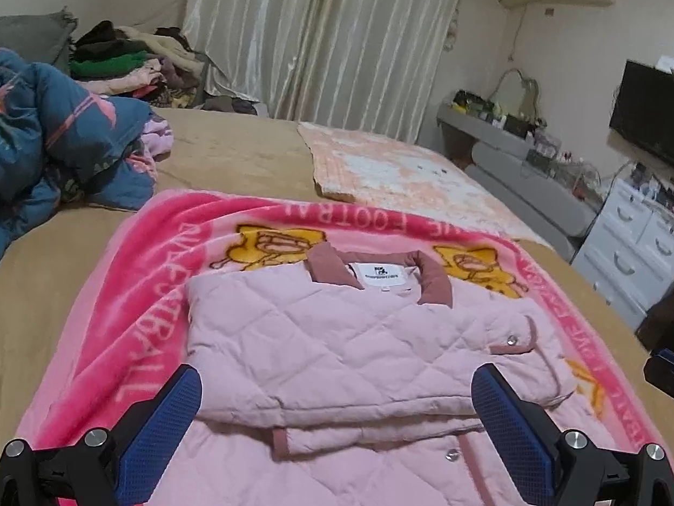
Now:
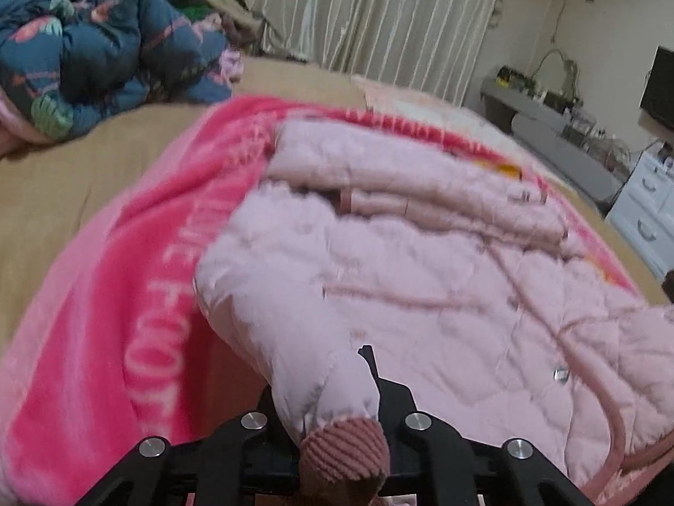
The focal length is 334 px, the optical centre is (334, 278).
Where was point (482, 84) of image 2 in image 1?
[437, 110]
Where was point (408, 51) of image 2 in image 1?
[360, 83]
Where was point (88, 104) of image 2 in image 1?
out of view
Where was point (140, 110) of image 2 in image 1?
[52, 222]
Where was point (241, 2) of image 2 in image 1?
[183, 42]
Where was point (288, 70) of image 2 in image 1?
[226, 130]
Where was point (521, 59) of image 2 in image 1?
[478, 81]
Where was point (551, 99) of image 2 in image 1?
[512, 123]
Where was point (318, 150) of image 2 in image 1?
[241, 363]
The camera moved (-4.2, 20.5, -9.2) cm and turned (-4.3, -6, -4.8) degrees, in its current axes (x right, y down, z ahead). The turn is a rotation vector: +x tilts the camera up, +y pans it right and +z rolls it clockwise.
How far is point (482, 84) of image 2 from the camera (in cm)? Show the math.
Same point in image 1: (437, 110)
Lens distortion: too large to triangulate
Depth ≈ 251.1 cm
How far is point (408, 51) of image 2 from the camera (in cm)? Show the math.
Same point in image 1: (360, 83)
Lens distortion: too large to triangulate
Depth ≈ 230.3 cm
